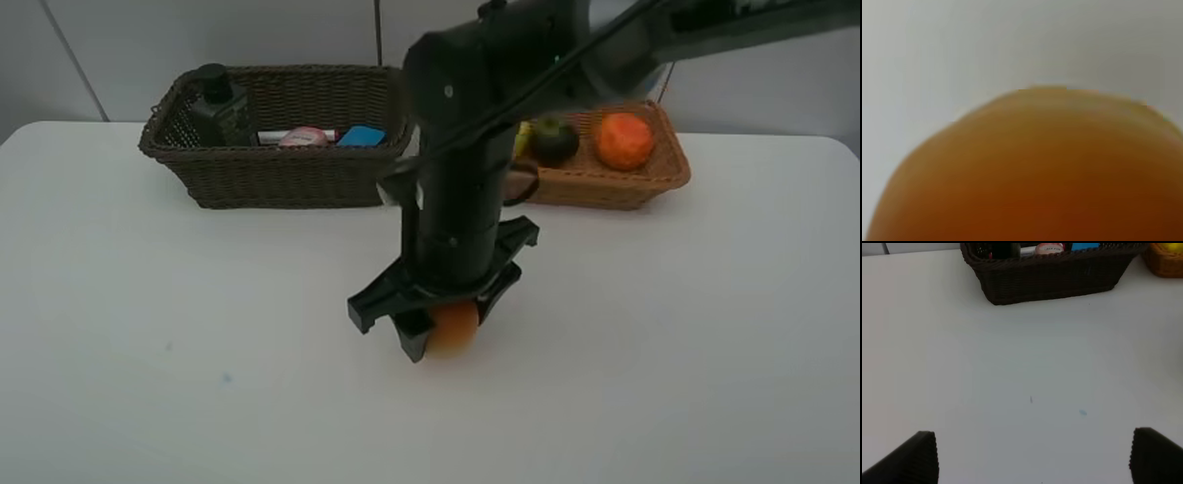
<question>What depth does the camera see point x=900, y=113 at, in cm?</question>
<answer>18.3 cm.</answer>
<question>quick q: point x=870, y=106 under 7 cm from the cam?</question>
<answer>No.</answer>
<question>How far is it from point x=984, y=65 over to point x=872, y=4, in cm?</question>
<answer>3.5 cm.</answer>
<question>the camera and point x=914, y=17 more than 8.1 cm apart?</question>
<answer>Yes.</answer>
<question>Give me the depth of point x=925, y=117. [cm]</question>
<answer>18.3 cm.</answer>
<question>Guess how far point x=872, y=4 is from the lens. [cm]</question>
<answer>16.9 cm.</answer>
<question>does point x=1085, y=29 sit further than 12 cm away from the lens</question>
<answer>Yes.</answer>
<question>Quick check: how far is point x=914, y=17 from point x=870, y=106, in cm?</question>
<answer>3.1 cm.</answer>
